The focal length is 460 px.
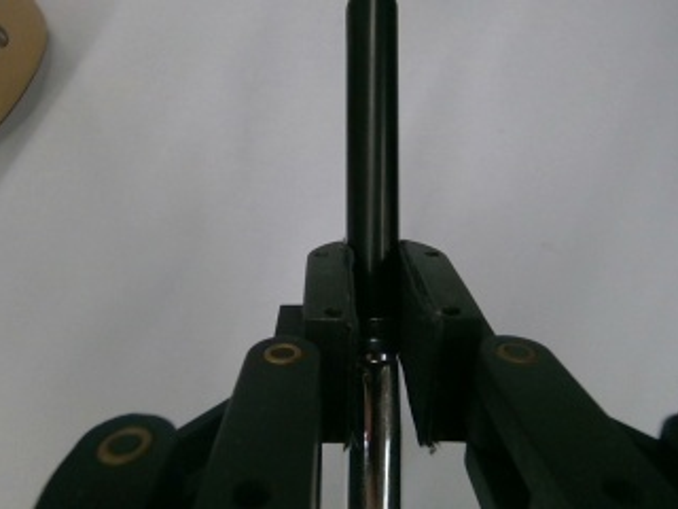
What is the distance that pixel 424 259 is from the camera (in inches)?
3.52

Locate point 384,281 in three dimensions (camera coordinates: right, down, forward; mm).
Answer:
(9, 5, 89)

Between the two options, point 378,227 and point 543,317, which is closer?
point 378,227

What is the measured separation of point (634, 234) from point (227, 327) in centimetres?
17.1

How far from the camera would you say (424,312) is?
0.254ft

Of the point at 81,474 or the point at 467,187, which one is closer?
the point at 81,474

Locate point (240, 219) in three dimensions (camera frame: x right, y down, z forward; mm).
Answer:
(-41, -14, 189)

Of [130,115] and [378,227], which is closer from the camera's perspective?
[378,227]

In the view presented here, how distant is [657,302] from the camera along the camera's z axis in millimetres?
188

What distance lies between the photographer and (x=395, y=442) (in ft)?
0.295

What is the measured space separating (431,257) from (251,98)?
138 mm

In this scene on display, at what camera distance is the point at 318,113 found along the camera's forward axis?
197mm

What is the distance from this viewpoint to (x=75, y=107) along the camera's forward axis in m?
0.195

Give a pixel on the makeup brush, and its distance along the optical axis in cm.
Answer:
(371,128), 8.6 cm

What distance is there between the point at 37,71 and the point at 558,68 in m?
0.227

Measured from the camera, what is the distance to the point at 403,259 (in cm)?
8.9

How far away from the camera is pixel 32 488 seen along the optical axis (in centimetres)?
17.0

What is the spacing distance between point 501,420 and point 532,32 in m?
0.200
